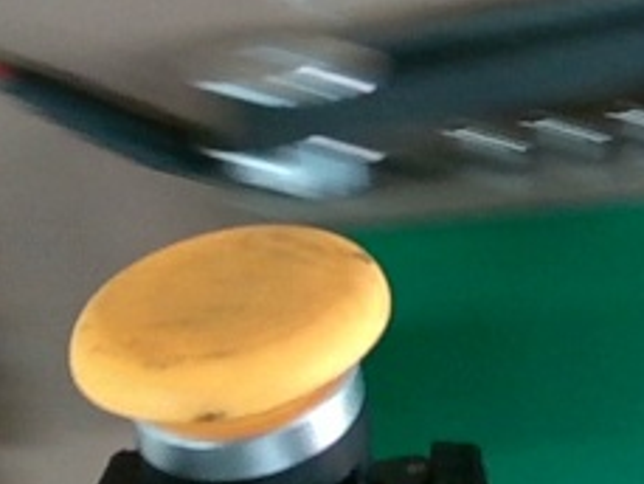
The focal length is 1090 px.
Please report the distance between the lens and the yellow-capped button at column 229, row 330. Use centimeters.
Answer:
Approximately 13 cm.
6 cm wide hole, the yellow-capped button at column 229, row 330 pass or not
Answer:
Yes.
